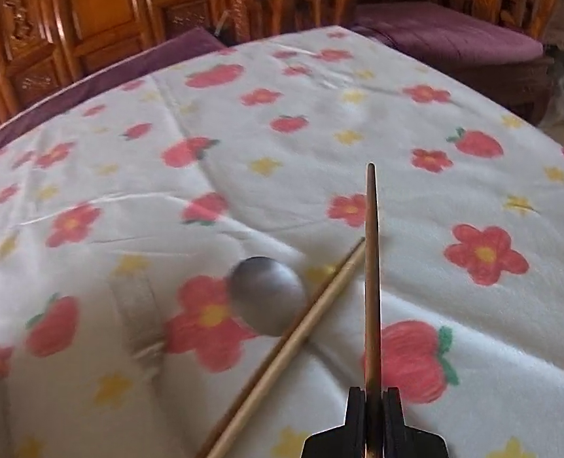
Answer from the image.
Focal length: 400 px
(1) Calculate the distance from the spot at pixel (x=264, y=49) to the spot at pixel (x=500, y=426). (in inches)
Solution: They're about 22.7 inches apart.
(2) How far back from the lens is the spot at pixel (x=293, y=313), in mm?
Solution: Approximately 223 millimetres.
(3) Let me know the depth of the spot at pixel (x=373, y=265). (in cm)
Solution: Estimated at 15.5 centimetres.
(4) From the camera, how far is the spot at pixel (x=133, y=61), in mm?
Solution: 994 millimetres, roughly.
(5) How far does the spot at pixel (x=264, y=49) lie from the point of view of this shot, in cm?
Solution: I'd estimate 57.6 centimetres.
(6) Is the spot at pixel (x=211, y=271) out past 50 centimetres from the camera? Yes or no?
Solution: No
